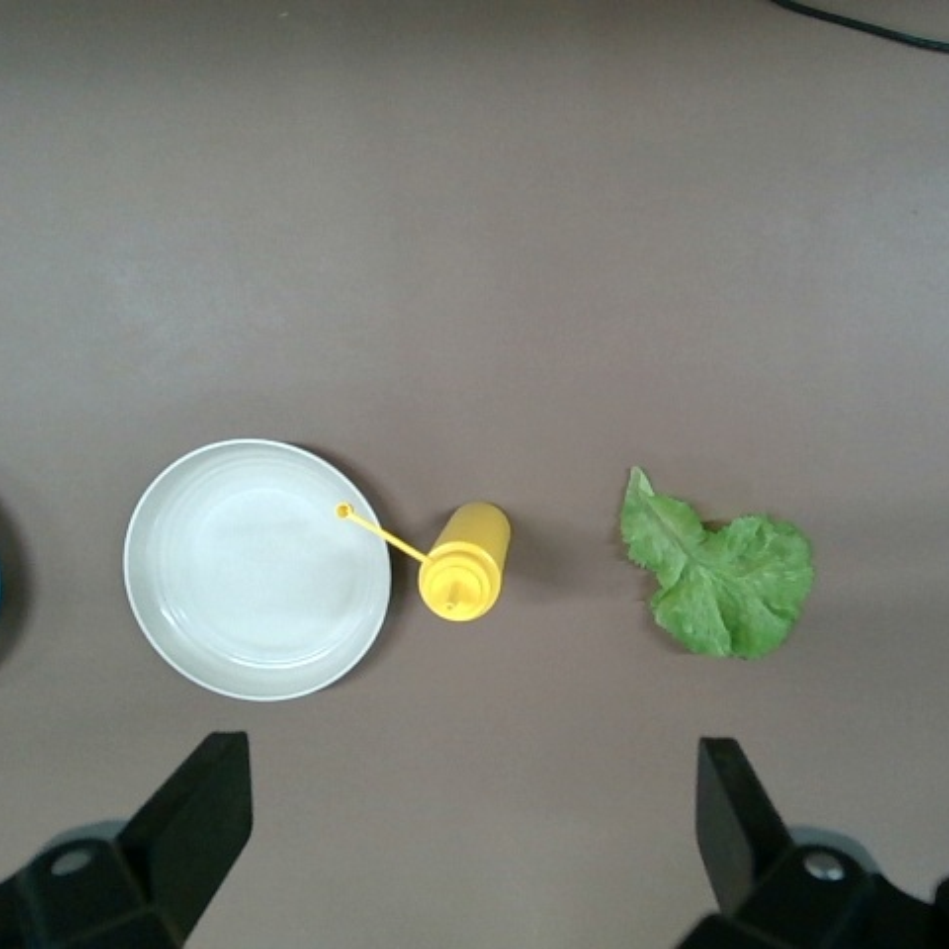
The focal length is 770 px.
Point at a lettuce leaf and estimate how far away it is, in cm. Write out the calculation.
Location: (734, 584)
Opposite edges: (627, 545), (800, 609)
Size in the image = √((800 - 627)² + (609 - 545)²) = 184 px
Physical size ≈ 13.9 cm
Distance from the camera = focal length × physical size / size in the image = 770 × 13.9 / 184 = 58.2 cm
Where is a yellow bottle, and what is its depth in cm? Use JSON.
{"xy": [461, 572], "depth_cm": 43.0}
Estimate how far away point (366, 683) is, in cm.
59.6
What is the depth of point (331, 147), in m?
0.542
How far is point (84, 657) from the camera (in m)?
0.598
